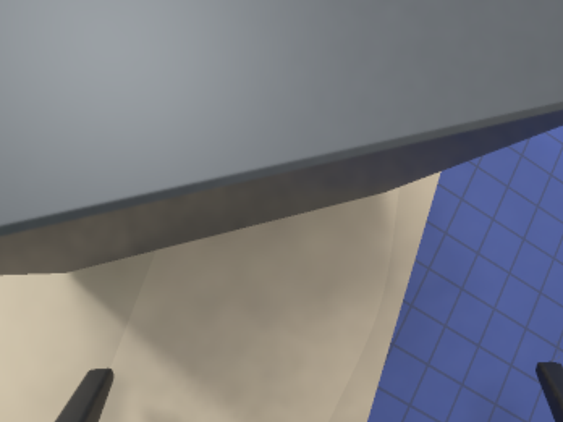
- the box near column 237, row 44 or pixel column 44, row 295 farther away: Pixel column 44, row 295.
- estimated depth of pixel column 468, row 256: 16.2 cm.
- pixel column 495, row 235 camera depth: 16.4 cm.
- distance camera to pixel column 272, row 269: 15.0 cm.
